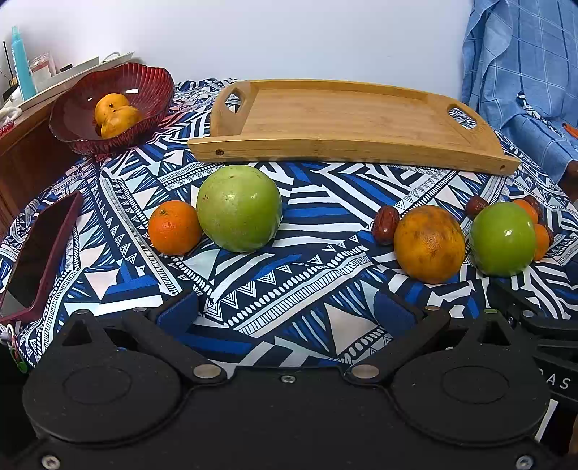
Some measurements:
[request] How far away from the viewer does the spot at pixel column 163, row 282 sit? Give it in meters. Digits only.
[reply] 0.151
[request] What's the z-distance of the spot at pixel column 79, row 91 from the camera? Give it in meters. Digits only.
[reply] 0.318
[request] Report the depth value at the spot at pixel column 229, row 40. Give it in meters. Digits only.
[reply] 0.564
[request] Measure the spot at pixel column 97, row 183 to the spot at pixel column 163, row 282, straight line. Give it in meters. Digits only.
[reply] 0.210
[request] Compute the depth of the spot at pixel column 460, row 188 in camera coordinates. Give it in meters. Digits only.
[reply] 0.232
